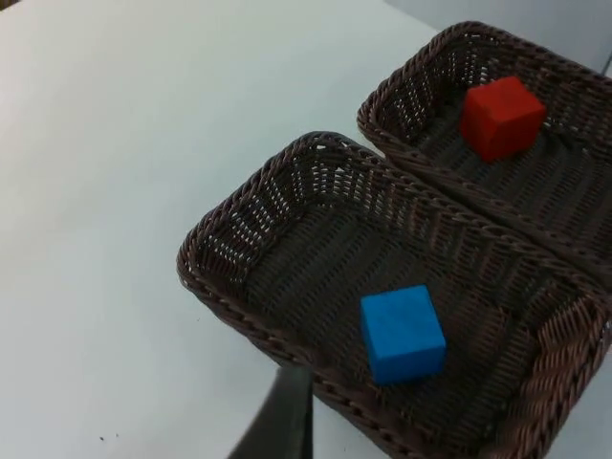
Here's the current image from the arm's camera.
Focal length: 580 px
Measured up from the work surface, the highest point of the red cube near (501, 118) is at 7.3 centimetres.
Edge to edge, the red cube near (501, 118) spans 7.6 centimetres.
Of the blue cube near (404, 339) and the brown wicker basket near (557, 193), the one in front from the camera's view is the blue cube.
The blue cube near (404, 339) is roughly 5.3 centimetres across.
